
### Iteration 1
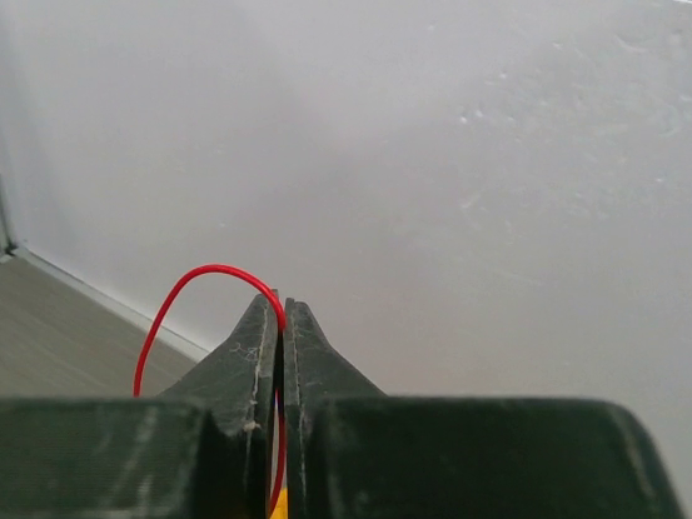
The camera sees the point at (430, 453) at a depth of 34 millimeters.
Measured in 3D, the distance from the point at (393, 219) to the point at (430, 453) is 535 millimeters.
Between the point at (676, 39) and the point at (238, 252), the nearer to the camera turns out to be the point at (676, 39).

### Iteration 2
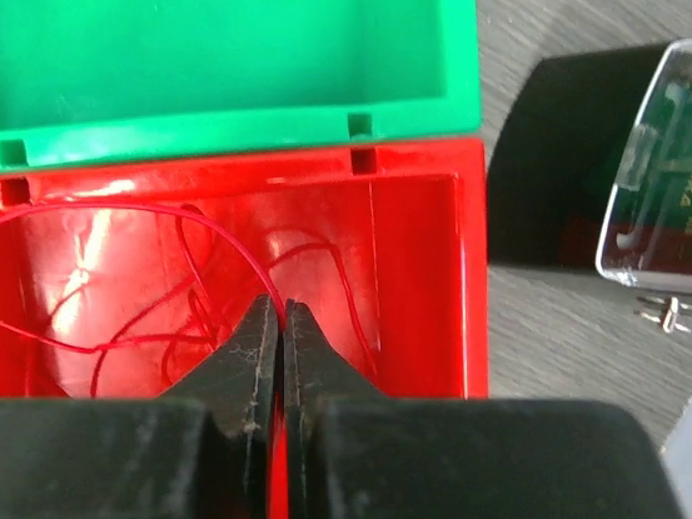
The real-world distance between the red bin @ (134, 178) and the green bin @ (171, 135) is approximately 15 millimeters.

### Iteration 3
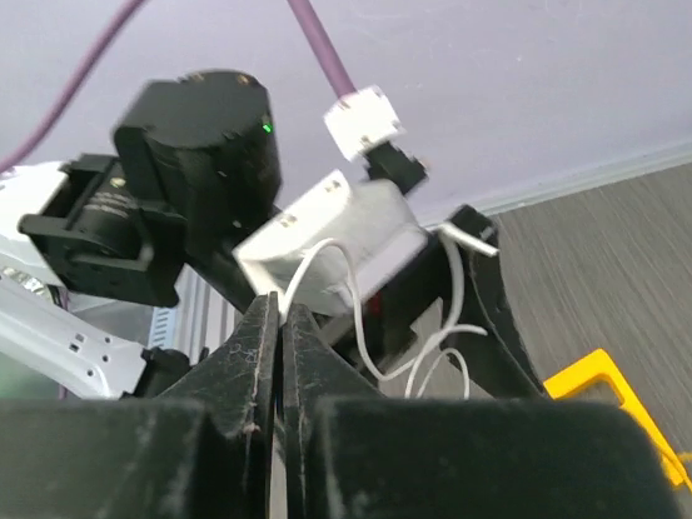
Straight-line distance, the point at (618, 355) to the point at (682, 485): 124 millimeters.

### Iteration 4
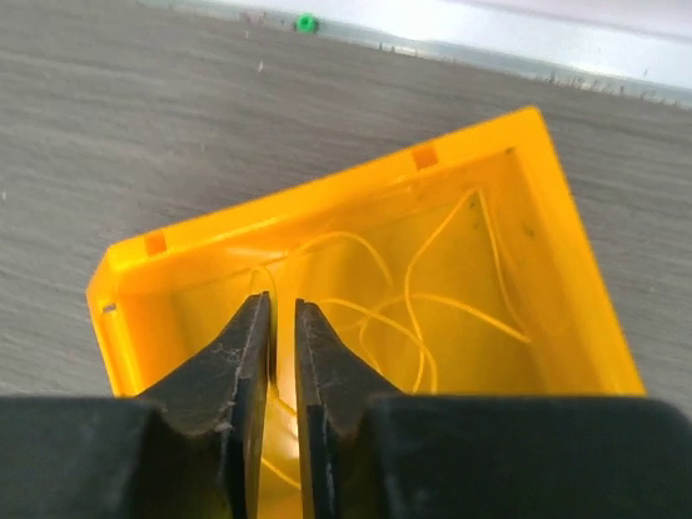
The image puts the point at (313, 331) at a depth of 114 millimeters.

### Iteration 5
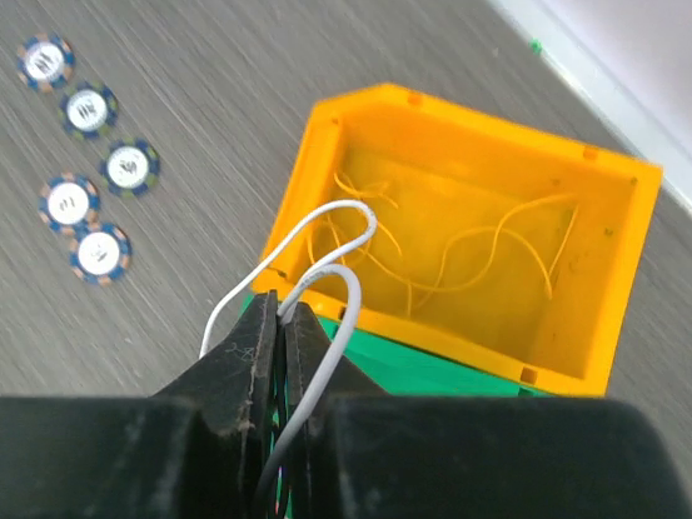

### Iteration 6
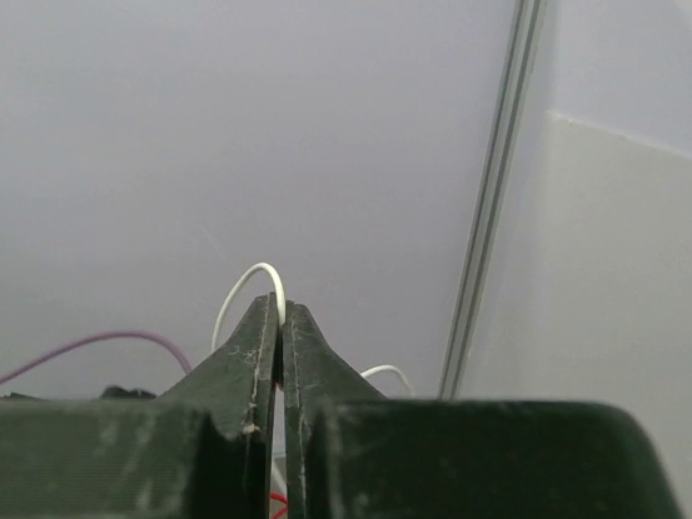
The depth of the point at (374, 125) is 803 millimeters.
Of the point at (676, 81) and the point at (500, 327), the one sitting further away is the point at (500, 327).
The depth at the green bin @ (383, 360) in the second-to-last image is 260 millimeters.
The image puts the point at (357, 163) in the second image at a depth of 150 millimeters.
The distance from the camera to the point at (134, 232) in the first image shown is 770 millimeters.
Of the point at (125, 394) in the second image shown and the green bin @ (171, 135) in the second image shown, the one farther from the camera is the point at (125, 394) in the second image shown.
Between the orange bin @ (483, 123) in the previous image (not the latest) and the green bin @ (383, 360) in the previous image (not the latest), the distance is 127 millimeters.
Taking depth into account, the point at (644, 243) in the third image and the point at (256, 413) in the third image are 654 millimeters apart.
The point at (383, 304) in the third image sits 223 millimeters from the camera.
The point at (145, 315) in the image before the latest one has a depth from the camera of 334 millimeters.
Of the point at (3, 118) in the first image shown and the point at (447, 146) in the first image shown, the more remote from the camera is the point at (3, 118) in the first image shown.
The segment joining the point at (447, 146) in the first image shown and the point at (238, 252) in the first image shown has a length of 314 millimeters.
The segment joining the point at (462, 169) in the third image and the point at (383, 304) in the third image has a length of 570 millimeters.
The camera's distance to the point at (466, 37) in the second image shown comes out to 150 millimeters.
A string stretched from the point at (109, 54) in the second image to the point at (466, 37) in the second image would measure 133 millimeters.
